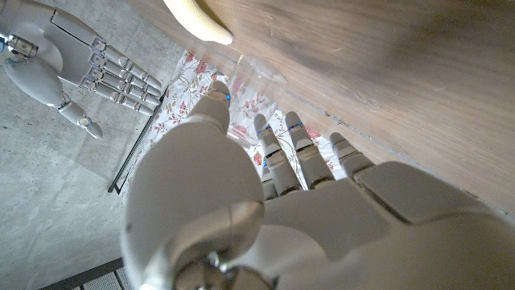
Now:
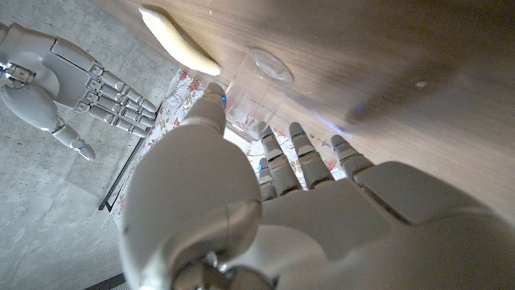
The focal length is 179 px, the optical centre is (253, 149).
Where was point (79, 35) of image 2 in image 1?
[83, 13]
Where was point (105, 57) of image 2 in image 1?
[110, 36]
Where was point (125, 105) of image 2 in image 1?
[130, 83]
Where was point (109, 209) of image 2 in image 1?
[118, 192]
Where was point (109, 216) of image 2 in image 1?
[117, 198]
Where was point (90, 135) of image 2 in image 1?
[98, 118]
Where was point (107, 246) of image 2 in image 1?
[117, 228]
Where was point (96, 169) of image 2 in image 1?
[104, 152]
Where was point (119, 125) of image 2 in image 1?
[125, 103]
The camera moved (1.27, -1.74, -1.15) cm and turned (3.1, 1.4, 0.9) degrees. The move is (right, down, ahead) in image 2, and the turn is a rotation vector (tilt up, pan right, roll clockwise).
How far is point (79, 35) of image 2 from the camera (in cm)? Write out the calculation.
In image 1: (83, 13)
Lens distortion: small, but non-square pixels can throw off triangulation
Depth: about 65.5 cm
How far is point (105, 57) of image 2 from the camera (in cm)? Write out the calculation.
In image 1: (110, 36)
Lens distortion: small, but non-square pixels can throw off triangulation
Depth: about 73.9 cm
